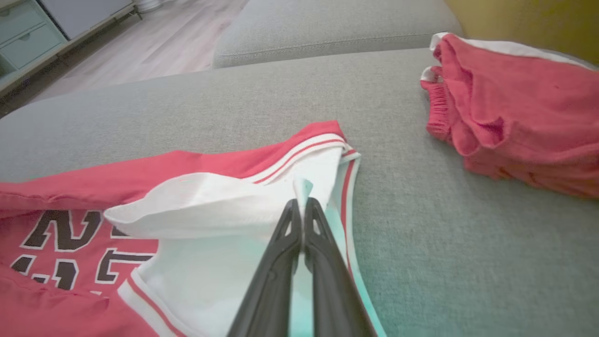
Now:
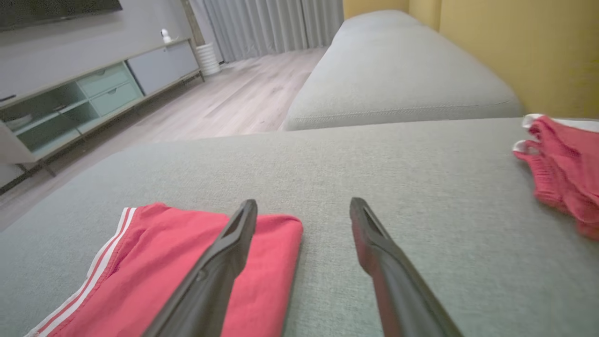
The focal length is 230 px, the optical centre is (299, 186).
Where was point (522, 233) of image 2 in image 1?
[404, 171]
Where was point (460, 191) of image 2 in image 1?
[354, 129]
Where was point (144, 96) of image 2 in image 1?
[68, 41]
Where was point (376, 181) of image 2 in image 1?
[270, 122]
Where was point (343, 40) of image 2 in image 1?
out of view
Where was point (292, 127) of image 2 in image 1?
[218, 66]
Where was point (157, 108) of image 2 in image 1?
[87, 55]
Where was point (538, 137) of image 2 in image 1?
[440, 61]
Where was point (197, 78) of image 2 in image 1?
[133, 15]
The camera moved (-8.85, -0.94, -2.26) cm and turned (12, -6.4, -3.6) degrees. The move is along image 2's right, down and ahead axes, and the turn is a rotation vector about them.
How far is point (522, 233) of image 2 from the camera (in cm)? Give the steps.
In image 1: (404, 171)
Lens distortion: too large to triangulate
Depth: about 18.6 cm
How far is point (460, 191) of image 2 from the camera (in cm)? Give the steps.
In image 1: (354, 129)
Lens distortion: small
With the camera's turn undone = (354, 129) rotated by (-12, 6.4, 3.6) degrees = (382, 182)
Shift in x = 382 - 460 = -78 px
Pixels from centre = 382 - 299 = 83 px
Depth = (focal length * move right - pixels from centre * move ahead) / shift = (230 * (-8.85) - 83 * (-2.26)) / (-78) = (-2035.5 - (-187.58)) / (-78) = -1847.92 / (-78) = 23.7 cm
